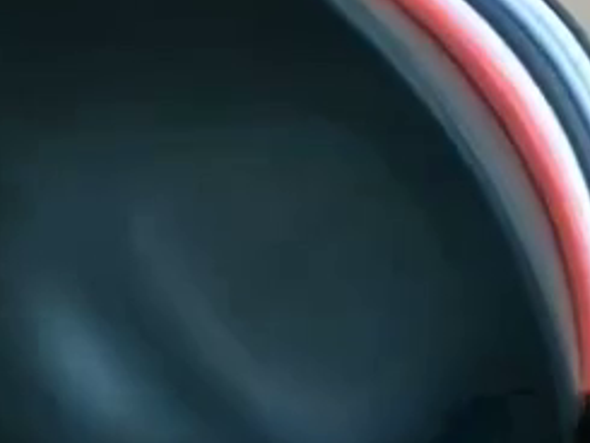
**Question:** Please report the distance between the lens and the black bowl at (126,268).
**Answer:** 175 millimetres

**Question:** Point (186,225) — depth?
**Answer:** 169 millimetres

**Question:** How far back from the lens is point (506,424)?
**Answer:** 90 millimetres

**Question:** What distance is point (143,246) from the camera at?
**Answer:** 173 millimetres

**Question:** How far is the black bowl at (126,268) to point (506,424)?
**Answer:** 104 millimetres

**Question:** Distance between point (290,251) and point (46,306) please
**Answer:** 54 millimetres

